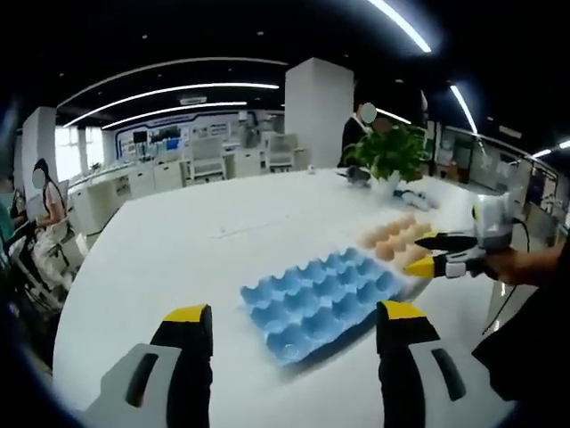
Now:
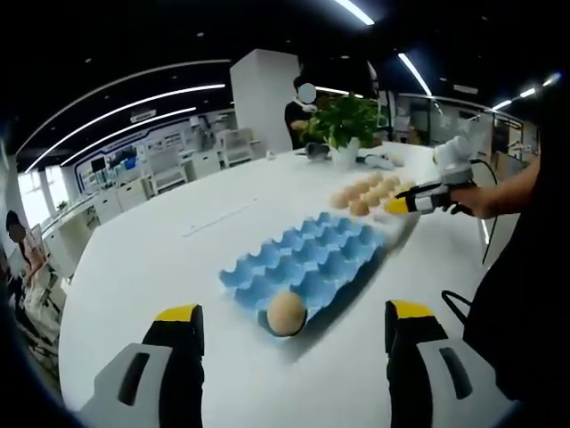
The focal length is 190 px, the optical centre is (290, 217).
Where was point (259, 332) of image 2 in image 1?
[266, 350]
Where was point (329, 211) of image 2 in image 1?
[355, 248]
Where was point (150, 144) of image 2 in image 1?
[195, 128]
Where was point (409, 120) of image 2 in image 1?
[452, 155]
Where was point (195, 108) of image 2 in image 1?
[246, 103]
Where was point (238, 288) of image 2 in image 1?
[255, 306]
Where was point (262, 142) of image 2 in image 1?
[306, 151]
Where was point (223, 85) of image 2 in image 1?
[277, 86]
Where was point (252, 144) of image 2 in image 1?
[296, 151]
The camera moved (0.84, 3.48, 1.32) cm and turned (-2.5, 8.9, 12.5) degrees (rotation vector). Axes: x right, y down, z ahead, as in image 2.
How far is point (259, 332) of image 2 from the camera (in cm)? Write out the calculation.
In image 1: (266, 350)
Lens distortion: too large to triangulate
Depth by eye ≈ 19.1 cm
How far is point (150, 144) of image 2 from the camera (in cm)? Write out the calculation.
In image 1: (195, 128)
Lens distortion: too large to triangulate
Depth by eye ≈ 500.6 cm
